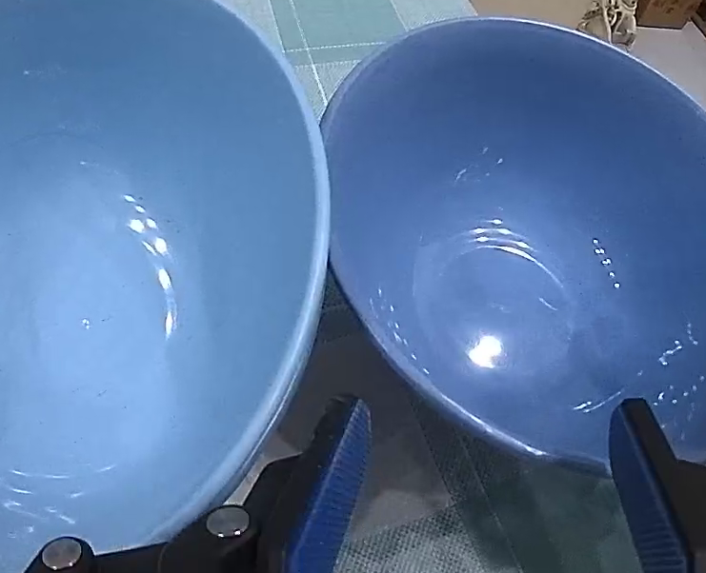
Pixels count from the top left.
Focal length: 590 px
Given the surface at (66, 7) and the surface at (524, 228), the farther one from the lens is the surface at (524, 228).
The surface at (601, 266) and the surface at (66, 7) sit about 24.4 cm from each other.
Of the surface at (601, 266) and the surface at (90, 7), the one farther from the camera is the surface at (601, 266).
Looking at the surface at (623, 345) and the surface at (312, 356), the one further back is the surface at (312, 356).
